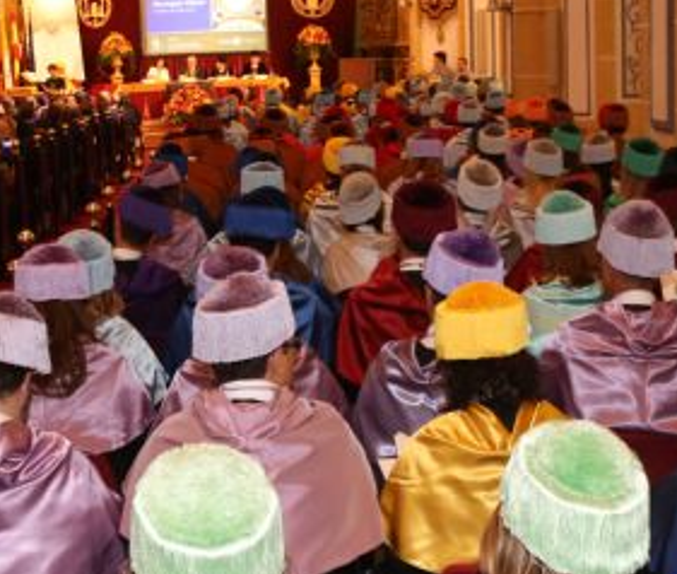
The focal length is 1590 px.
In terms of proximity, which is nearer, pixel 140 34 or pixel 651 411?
pixel 651 411

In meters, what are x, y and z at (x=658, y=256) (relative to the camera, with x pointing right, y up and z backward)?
(1.26, 0.12, -6.16)

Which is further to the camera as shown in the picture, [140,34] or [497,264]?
[140,34]

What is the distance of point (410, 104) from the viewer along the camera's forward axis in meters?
19.8

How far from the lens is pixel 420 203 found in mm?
7722

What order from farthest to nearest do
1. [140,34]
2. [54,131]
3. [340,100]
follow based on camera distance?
1. [140,34]
2. [340,100]
3. [54,131]

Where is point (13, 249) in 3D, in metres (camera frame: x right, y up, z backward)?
(-3.37, 0.39, -16.83)

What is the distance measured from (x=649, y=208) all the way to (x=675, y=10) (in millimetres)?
6204

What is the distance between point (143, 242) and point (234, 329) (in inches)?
160

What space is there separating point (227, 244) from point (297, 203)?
4.98 metres

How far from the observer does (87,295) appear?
6115 millimetres

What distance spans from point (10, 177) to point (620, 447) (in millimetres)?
14259

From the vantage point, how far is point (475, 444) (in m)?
4.49

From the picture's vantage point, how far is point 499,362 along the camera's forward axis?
4.60 metres

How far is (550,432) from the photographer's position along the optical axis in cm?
283

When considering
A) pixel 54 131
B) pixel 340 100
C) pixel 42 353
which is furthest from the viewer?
pixel 340 100

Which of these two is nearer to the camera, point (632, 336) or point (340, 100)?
point (632, 336)

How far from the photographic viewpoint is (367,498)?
4.58 m

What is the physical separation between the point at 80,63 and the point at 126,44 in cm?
138

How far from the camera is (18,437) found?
425cm

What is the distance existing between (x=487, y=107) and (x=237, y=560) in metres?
14.9

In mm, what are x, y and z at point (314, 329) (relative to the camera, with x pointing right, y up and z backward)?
(-111, -197, -7476)

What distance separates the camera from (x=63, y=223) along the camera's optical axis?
65.7 ft
